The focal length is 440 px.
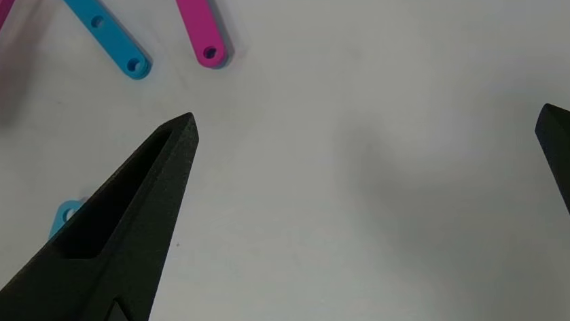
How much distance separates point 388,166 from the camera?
0.844 feet

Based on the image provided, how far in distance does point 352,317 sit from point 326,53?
16.1 cm

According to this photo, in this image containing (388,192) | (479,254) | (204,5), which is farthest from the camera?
(204,5)

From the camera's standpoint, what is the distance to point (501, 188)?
23.7 centimetres

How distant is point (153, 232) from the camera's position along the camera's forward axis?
101 mm

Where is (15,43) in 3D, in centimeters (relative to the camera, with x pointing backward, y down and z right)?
(-35.6, -9.0, -20.4)

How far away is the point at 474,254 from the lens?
0.234 m

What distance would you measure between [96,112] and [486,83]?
261 mm

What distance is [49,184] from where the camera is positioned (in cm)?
31.8

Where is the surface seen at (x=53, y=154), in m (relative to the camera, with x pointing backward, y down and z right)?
(-0.323, -0.005, -0.158)

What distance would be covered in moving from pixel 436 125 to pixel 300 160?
8.5 centimetres

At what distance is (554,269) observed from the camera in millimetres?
221

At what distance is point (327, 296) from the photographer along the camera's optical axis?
0.822 ft

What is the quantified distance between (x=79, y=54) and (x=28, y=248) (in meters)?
0.139

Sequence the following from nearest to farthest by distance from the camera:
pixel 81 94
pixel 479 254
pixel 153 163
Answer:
pixel 153 163
pixel 479 254
pixel 81 94

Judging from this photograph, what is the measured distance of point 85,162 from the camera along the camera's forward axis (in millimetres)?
314

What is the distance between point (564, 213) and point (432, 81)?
10.5 centimetres

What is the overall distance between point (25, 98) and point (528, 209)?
1.141 ft

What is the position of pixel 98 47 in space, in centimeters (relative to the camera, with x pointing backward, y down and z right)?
(-33.5, -8.3, -13.5)

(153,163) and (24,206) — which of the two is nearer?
(153,163)

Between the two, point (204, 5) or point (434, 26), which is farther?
point (204, 5)

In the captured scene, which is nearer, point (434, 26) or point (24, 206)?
point (434, 26)

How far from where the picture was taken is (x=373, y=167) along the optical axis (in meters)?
0.260
